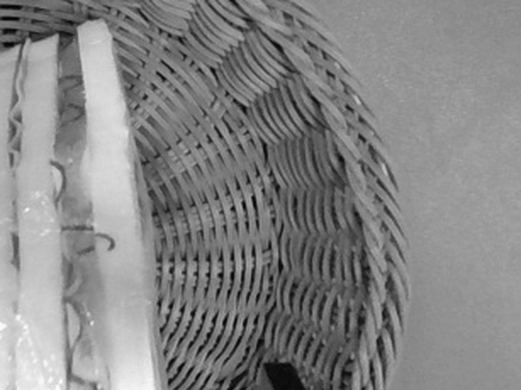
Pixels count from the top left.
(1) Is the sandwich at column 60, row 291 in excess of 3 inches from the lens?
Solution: yes
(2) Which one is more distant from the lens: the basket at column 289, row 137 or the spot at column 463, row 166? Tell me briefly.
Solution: Looks like the spot at column 463, row 166.
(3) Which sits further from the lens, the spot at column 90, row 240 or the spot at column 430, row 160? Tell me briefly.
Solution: the spot at column 430, row 160
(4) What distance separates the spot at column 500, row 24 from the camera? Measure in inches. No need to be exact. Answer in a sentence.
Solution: It's roughly 11 inches from the lens.
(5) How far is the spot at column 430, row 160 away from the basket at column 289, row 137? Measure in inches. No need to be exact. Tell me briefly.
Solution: Estimated: 3 inches.
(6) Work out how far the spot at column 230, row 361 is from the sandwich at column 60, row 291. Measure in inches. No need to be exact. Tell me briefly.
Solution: Roughly 5 inches.
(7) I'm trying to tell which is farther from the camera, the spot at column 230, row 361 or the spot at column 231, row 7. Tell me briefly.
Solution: Probably the spot at column 230, row 361.
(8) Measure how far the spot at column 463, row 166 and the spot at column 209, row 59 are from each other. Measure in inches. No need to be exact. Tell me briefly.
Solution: Around 5 inches, point to point.
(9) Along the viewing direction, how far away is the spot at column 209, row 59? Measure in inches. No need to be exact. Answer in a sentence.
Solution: That's 10 inches.
